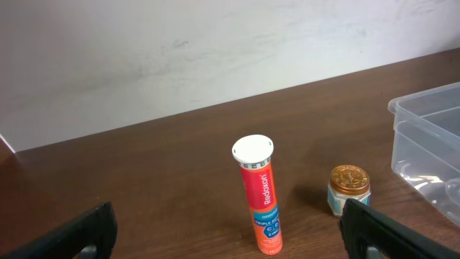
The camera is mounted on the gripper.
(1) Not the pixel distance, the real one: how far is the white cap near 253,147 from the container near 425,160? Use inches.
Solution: 8.3 inches
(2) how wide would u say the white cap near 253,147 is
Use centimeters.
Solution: 3.2 centimeters
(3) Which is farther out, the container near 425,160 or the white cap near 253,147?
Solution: the container
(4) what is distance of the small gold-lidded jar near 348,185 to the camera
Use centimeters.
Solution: 24.0 centimeters
